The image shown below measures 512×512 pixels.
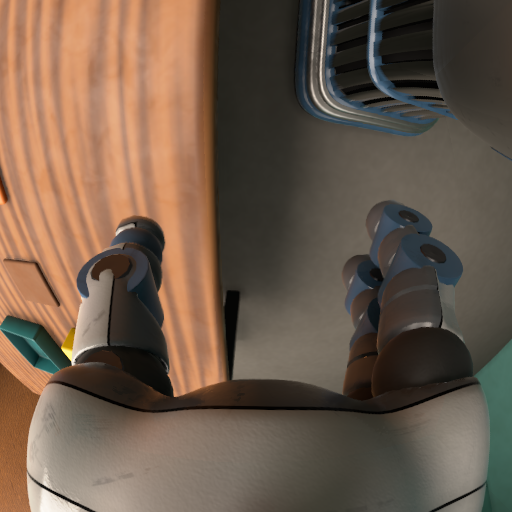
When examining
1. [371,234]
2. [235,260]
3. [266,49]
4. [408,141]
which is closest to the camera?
[371,234]

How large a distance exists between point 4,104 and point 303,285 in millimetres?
1270

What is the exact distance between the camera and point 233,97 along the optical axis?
0.768 metres

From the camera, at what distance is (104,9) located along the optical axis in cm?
11.7

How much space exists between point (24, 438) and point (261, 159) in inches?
88.16

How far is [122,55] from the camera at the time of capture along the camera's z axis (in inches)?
5.73

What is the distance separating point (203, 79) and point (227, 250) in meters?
1.006

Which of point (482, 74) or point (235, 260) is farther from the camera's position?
point (235, 260)

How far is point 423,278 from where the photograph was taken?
0.059m

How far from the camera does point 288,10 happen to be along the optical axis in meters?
0.571

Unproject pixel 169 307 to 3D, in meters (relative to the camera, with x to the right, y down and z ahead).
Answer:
(-0.110, 0.065, 0.318)

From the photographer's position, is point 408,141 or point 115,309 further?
point 408,141

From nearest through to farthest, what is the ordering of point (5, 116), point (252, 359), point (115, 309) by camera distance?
1. point (115, 309)
2. point (5, 116)
3. point (252, 359)

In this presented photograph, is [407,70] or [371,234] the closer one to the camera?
[371,234]

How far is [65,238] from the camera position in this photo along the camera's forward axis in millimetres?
256

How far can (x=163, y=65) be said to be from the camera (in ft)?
0.507

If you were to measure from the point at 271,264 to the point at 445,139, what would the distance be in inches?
37.21

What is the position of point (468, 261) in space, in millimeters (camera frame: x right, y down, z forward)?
(1206, 31, 1156)

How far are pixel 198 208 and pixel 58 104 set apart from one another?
0.173 meters

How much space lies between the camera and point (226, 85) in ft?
2.434

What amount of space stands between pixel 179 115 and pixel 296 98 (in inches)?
26.96

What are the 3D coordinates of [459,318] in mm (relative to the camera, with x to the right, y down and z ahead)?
(1472, 452, 1473)

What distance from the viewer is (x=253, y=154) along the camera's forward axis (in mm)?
894
